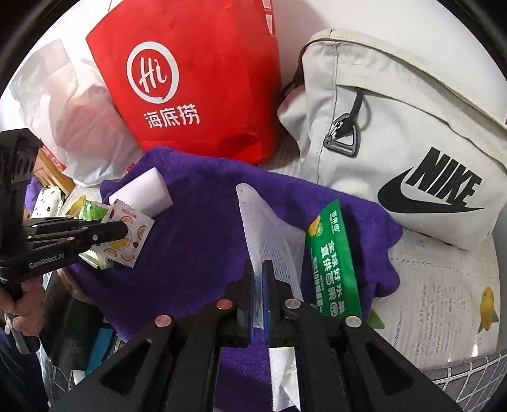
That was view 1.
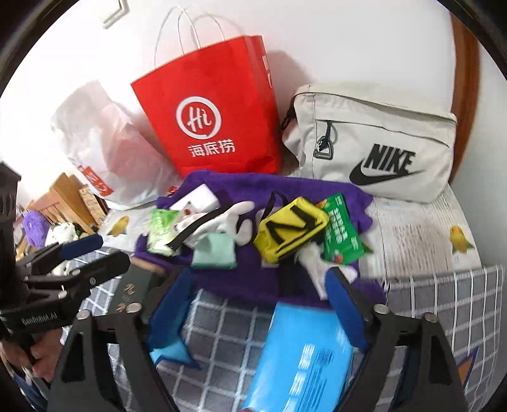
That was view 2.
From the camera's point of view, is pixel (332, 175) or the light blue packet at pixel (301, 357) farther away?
pixel (332, 175)
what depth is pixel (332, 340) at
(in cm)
14.4cm
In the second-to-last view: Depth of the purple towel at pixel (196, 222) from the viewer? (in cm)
21.5cm
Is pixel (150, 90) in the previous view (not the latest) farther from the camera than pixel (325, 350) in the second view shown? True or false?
true
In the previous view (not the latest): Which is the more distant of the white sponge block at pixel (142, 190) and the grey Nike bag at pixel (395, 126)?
the white sponge block
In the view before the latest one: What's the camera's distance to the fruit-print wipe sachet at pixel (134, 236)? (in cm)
18.2cm
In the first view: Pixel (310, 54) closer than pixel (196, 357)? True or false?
false
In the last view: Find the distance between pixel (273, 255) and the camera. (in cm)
24.6cm
